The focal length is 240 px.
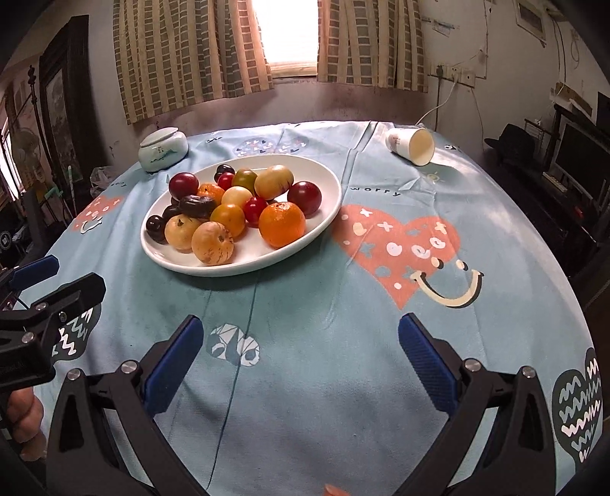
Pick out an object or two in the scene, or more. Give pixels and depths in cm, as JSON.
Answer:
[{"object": "lidded pale ceramic jar", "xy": [163, 148], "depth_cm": 44.1}, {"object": "paper cup", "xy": [411, 146], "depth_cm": 35.3}, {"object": "white oval plate", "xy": [324, 225], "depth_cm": 21.4}]

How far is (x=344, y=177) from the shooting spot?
0.350 m

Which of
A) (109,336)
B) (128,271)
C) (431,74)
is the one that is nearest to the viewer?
(109,336)

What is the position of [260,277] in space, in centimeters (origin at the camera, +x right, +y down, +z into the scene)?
(-3.9, 2.7, 21.6)

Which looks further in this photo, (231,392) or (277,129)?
(277,129)

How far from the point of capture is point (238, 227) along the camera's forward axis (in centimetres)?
23.8

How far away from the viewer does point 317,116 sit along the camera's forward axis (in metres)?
0.966

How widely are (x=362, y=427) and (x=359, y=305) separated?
99mm

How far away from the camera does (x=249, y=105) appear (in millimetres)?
955

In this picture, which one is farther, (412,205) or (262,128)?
(262,128)

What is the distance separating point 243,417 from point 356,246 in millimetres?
188

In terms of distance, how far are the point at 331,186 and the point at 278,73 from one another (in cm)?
90.8

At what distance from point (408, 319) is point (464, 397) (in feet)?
0.174

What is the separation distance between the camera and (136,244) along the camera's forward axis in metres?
0.271

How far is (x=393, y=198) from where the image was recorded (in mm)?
296

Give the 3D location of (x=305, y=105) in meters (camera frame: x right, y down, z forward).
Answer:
(0.015, -0.660, 0.937)

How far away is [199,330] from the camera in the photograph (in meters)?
0.105

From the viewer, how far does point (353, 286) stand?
202 millimetres
